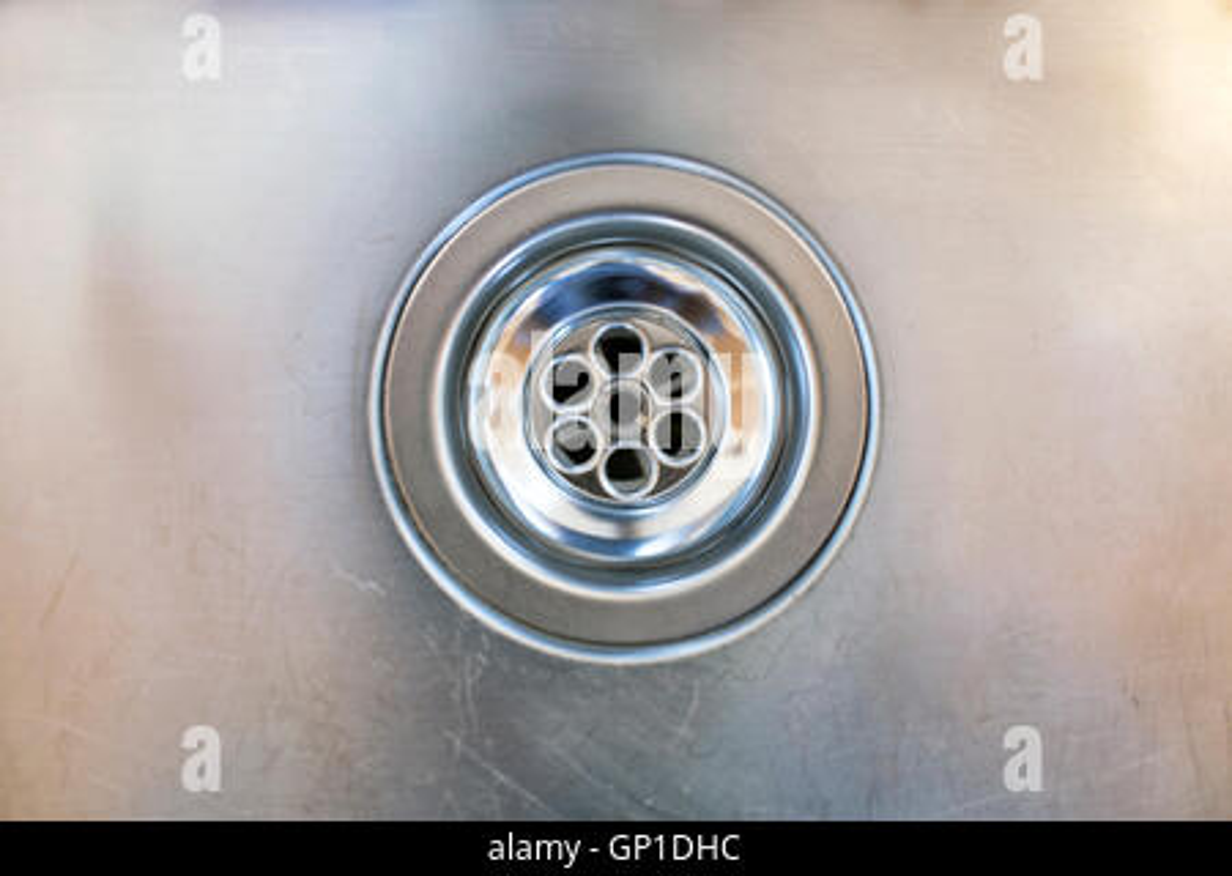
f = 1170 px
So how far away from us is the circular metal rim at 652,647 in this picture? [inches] 10.1
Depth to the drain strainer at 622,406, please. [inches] 10.9
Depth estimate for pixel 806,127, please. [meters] 0.269
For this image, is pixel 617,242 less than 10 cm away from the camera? Nope.
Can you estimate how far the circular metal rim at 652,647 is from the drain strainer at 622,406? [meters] 0.057
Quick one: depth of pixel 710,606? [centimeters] 25.6
